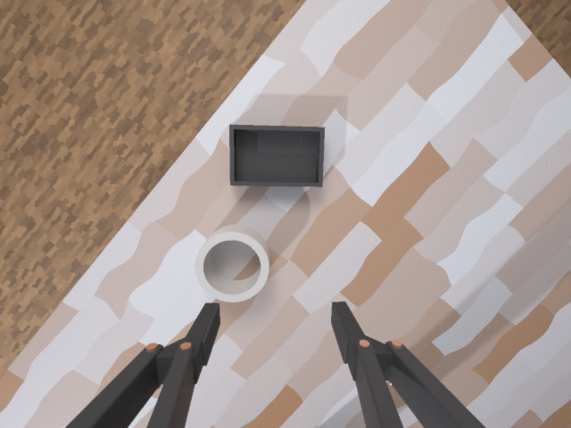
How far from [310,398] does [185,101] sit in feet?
3.264

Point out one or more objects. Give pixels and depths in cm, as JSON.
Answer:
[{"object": "tray", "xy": [277, 155], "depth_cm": 39.2}]

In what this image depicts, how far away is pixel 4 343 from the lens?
1.130m

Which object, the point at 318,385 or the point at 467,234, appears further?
the point at 318,385

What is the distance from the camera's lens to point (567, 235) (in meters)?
0.438

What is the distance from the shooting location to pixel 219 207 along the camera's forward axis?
1.320ft

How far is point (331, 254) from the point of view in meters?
0.423

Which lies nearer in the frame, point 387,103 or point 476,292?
point 387,103

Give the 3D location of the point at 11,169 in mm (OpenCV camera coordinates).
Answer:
(-1009, -162, 1023)

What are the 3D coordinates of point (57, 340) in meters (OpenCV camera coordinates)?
(-0.346, 0.192, 0.423)

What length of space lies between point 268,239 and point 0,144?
1204mm

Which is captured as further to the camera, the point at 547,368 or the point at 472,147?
the point at 547,368

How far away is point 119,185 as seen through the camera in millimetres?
1053

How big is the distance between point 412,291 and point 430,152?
0.707ft

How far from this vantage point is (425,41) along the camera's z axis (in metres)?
0.380

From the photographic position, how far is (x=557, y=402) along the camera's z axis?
1.606 feet

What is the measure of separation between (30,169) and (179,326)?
1.037 m

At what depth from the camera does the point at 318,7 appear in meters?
0.366
